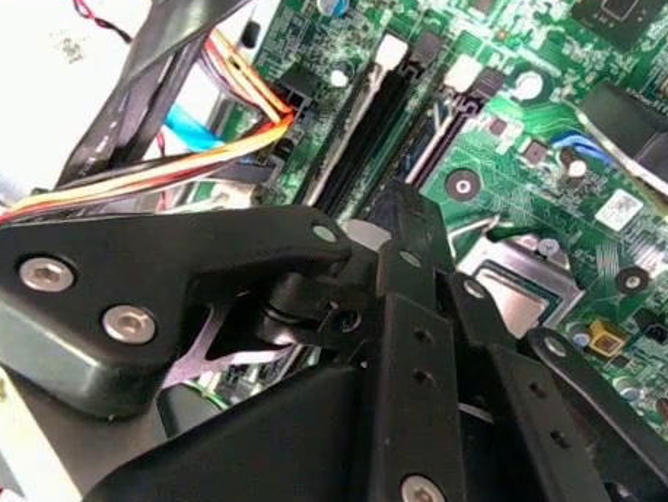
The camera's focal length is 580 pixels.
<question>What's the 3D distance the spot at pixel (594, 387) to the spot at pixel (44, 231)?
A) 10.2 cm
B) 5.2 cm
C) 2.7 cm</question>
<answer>A</answer>
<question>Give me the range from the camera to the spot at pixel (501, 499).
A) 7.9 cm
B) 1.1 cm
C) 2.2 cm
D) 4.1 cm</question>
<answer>A</answer>
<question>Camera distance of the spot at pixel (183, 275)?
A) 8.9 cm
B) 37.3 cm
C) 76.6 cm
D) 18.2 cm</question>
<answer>A</answer>
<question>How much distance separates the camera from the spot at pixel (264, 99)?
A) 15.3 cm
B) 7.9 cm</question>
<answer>A</answer>
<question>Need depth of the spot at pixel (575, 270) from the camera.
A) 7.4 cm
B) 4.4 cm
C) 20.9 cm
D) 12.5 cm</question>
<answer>C</answer>
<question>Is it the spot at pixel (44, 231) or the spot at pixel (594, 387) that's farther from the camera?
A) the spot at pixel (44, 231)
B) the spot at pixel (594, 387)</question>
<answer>B</answer>
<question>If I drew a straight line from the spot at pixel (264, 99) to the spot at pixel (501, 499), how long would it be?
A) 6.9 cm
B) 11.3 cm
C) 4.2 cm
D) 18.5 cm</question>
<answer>B</answer>
